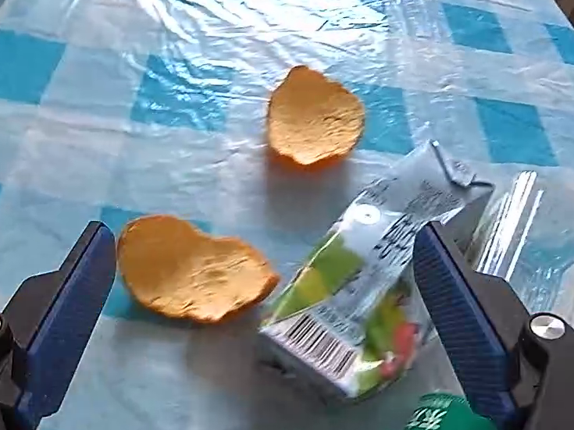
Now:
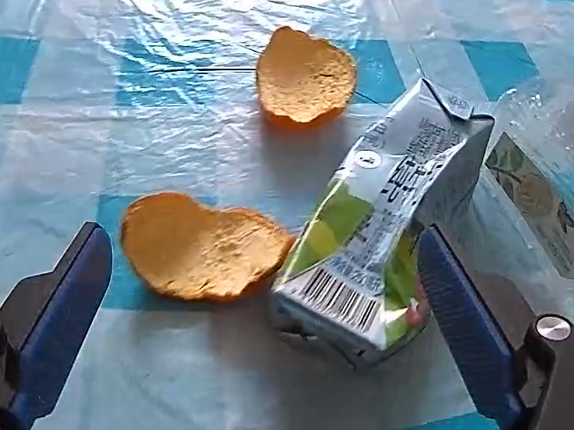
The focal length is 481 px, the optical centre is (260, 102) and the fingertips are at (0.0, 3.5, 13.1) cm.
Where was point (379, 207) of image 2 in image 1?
[370, 262]
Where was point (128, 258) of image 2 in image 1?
[121, 271]
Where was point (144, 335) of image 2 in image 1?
[124, 343]
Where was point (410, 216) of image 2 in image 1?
[398, 274]
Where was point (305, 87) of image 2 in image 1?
[313, 128]
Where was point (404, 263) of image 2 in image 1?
[386, 318]
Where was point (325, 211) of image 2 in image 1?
[318, 260]
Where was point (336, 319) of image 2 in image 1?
[314, 363]
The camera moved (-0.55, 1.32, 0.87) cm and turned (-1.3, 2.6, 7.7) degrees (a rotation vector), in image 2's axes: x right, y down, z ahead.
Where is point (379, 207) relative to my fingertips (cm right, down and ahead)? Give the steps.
Match in image 1: (370, 262)
Lens distortion: too large to triangulate
Estimated depth ≈ 17.0 cm
Right of the camera ≈ 4.4 cm
Down from the camera ≈ 3.8 cm
Offset = (right, down, depth) − fingertips = (4.4, 3.8, 17.0) − (0.0, 3.5, 13.1) = (4.4, 0.3, 3.9) cm
Between the fingers? no
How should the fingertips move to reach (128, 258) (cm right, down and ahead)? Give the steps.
Match in image 1: (121, 271)
Lens distortion: too large to triangulate
Estimated depth ≈ 17.6 cm
Right of the camera ≈ -5.2 cm
Down from the camera ≈ 6.1 cm
Offset = (right, down, depth) − fingertips = (-5.2, 6.1, 17.6) − (0.0, 3.5, 13.1) = (-5.2, 2.6, 4.5) cm
Between the fingers? no
